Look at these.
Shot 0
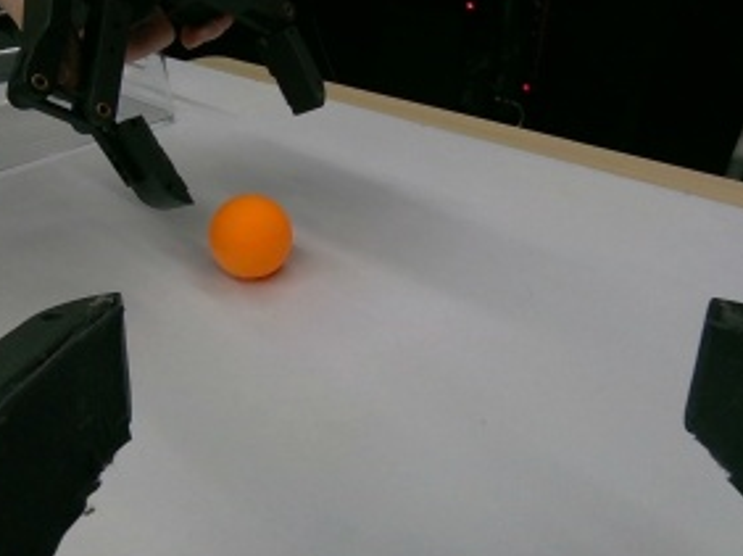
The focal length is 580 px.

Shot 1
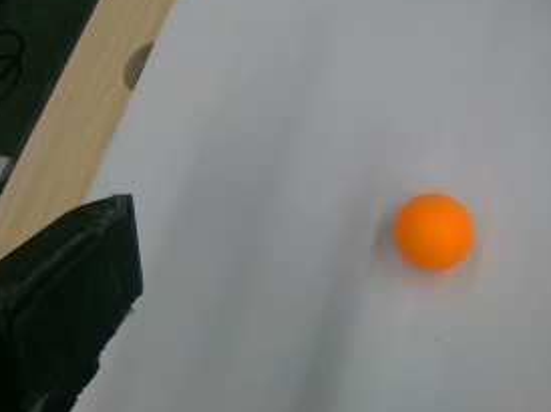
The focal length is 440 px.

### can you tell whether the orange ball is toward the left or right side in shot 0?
left

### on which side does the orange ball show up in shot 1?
right

